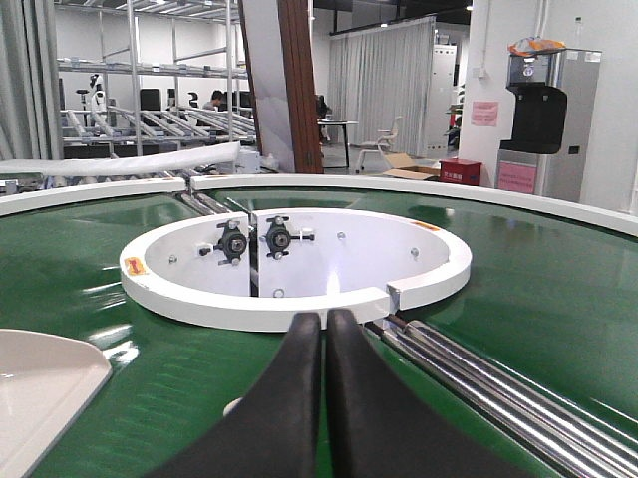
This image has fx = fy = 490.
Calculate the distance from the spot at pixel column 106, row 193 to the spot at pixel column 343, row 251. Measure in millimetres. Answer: Close to 731 millimetres.
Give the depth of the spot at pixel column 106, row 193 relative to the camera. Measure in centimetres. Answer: About 142.9 centimetres.
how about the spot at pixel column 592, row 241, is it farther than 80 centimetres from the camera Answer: Yep
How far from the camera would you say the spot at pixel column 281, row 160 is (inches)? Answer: The depth is 89.9 inches.
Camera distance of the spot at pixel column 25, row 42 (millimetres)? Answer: Its depth is about 2543 millimetres.
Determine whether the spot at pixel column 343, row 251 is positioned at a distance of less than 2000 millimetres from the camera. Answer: Yep
